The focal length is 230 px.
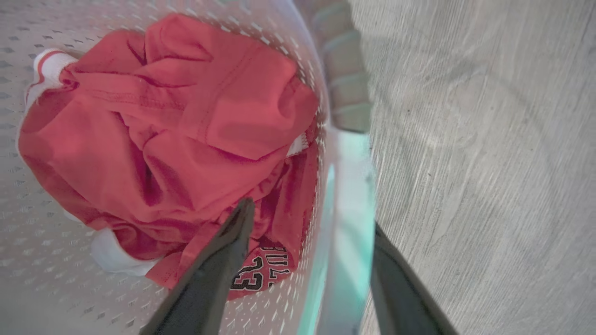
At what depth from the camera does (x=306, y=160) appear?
18.1 centimetres

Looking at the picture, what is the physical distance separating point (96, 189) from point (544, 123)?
1.288ft

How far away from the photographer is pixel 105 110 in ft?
0.54

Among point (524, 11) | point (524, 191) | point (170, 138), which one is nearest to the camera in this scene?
point (170, 138)

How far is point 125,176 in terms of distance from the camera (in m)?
0.17

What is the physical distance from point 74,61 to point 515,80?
0.38 m

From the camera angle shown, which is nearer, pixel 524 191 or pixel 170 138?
pixel 170 138

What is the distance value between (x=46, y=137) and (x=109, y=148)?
55mm

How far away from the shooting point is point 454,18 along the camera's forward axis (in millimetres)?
191

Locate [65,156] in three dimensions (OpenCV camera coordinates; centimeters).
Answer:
(-18.3, -0.8, 17.4)

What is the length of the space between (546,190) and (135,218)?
376 mm

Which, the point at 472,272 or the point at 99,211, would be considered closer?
the point at 99,211

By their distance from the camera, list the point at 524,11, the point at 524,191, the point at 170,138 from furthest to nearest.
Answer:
the point at 524,191
the point at 524,11
the point at 170,138

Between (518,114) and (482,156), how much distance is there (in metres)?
0.05

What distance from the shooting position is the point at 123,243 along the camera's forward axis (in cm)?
19.4

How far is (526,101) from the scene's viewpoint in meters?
0.20

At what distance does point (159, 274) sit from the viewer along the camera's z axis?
0.19m

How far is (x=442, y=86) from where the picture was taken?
0.20 meters

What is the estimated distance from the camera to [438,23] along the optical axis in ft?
0.64

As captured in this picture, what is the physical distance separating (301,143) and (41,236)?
0.24m

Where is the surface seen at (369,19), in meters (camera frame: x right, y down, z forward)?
(0.065, -0.130, 0.200)

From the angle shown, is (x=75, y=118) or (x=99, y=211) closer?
(x=75, y=118)

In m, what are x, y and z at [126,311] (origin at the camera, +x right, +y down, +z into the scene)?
(-0.137, 0.118, 0.178)
